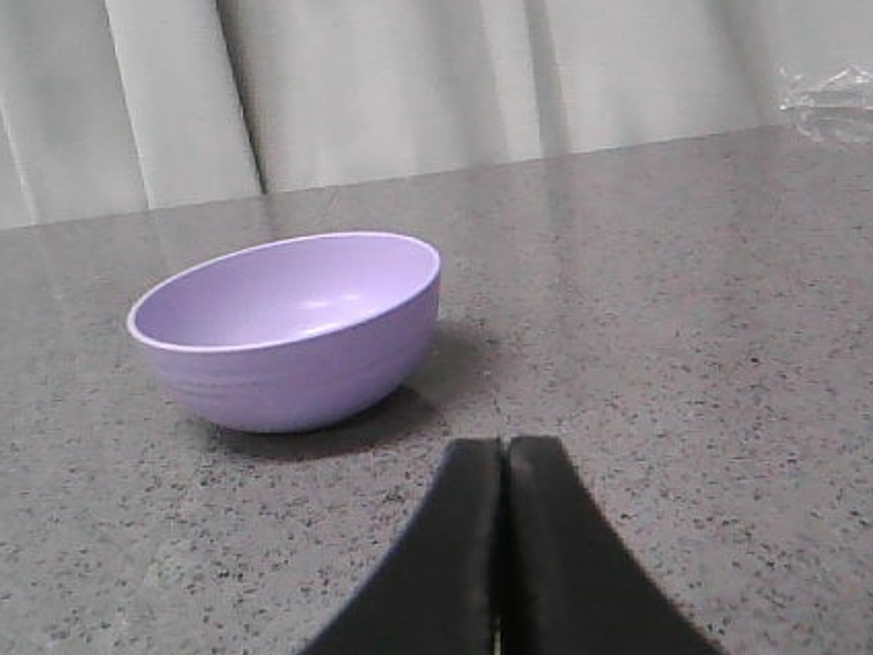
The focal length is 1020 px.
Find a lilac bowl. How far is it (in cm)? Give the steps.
Location: (316, 361)
Opposite edges: (152, 363), (436, 306)
Span in the image = √((436 - 152)² + (363 - 306)²) = 290 px
Real span ≈ 11.4 cm
Distance = focal length × real span / span in the image = 1020 × 11.4 / 290 = 40.1 cm
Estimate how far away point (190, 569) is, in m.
0.351
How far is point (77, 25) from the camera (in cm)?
81.4
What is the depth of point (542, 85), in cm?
84.5
